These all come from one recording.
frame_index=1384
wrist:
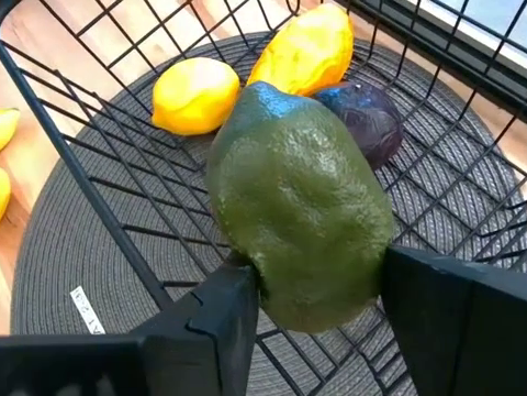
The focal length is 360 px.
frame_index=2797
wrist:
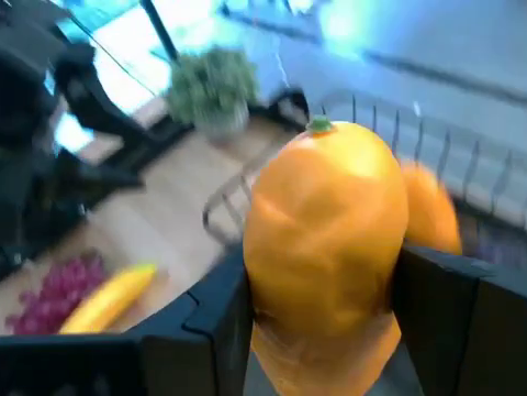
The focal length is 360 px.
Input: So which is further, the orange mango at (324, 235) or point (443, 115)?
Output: Point (443, 115)
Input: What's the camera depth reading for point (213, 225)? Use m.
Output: 0.504 metres
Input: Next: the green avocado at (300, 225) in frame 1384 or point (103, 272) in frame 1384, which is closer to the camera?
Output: The green avocado at (300, 225) in frame 1384
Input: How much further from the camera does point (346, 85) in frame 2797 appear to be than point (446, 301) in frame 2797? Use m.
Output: 1.900 metres
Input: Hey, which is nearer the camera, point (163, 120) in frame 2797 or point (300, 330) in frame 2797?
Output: Point (300, 330) in frame 2797
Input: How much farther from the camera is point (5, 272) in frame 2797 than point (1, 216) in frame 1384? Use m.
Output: 0.220 metres
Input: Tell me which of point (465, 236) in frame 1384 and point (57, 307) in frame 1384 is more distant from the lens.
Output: Point (57, 307) in frame 1384
